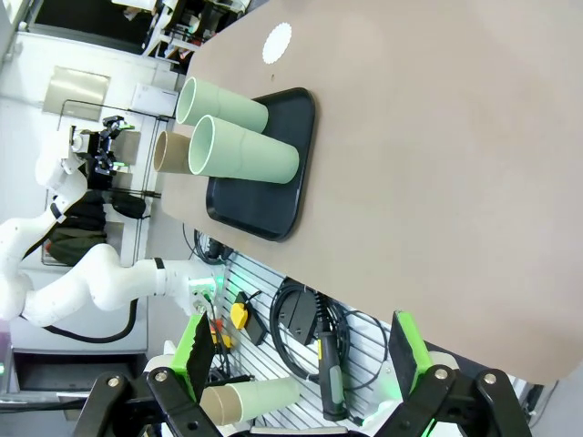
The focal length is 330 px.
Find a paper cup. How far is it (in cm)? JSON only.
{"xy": [225, 150], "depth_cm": 43.2}
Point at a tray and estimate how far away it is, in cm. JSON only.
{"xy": [260, 208], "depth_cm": 60.7}
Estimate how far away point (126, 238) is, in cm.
405.4
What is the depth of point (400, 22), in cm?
38.3
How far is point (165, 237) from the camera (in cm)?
373.0
